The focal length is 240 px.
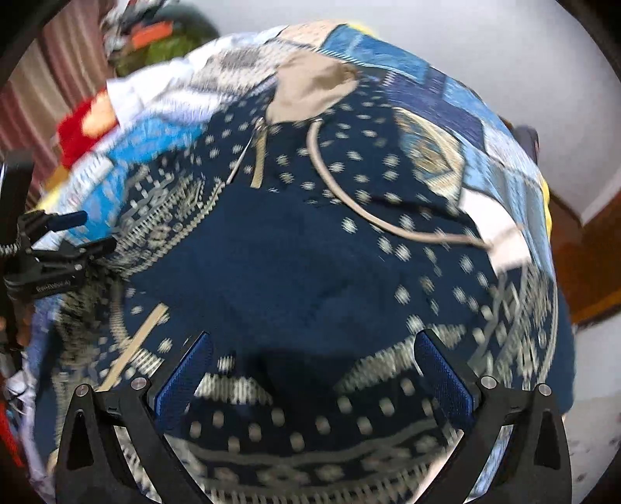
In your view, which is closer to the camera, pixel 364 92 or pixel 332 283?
pixel 332 283

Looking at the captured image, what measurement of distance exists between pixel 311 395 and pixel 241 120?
304 mm

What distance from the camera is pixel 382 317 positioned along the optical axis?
158 mm

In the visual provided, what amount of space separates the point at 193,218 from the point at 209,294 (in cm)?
10.4

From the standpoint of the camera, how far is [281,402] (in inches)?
5.18

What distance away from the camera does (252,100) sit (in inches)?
10.80

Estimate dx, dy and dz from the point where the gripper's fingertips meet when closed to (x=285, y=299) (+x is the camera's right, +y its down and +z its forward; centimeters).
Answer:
(-2.0, -0.9, 3.9)

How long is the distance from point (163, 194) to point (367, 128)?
253 mm

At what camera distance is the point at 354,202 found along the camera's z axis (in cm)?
19.2

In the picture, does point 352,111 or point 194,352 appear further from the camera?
point 352,111

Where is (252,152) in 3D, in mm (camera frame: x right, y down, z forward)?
(-65, -119, 235)

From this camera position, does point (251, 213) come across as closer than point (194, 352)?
No

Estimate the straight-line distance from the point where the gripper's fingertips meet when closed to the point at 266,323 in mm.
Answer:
45

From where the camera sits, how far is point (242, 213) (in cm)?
21.5

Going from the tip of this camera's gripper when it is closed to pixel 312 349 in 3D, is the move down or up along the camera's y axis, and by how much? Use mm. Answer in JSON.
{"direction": "down", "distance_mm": 22}

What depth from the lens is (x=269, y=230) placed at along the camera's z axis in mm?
199

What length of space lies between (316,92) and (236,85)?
0.229 m

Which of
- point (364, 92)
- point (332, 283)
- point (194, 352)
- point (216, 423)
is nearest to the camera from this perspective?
point (194, 352)

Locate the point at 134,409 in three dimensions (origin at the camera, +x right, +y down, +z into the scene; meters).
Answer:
(-0.053, 0.045, 0.046)

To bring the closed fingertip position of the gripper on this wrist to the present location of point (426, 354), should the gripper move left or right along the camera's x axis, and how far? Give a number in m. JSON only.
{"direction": "right", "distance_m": 0.049}

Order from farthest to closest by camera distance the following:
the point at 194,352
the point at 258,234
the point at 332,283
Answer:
the point at 258,234
the point at 332,283
the point at 194,352

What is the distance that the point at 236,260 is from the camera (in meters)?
0.187

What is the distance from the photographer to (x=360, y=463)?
0.102 meters

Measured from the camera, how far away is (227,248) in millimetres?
197

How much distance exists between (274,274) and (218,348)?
69mm

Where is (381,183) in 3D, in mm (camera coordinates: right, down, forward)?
(59, -66, 190)

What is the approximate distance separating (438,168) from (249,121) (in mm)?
230
